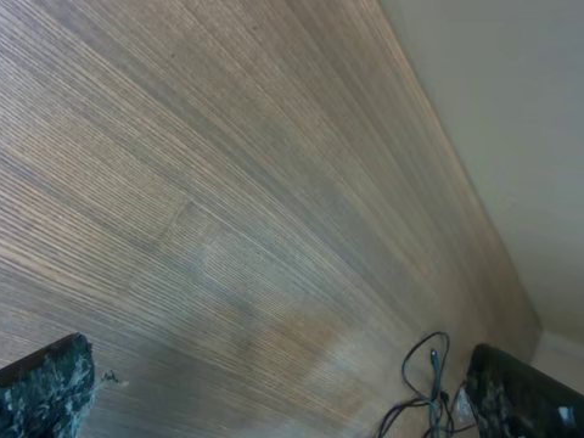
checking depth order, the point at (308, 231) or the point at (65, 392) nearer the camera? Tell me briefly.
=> The point at (65, 392), I think.
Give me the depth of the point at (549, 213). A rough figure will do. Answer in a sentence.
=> Its depth is about 56 cm.
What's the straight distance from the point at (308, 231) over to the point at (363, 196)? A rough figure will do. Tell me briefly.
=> Approximately 9 cm.
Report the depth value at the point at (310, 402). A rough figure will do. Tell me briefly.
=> Roughly 43 cm.
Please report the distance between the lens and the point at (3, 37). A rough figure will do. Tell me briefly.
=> About 22 cm from the camera.
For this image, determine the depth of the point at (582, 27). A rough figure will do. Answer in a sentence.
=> That's 33 cm.
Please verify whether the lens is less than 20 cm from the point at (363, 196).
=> no
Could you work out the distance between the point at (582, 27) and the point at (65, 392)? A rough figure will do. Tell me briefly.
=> Around 43 cm, point to point.
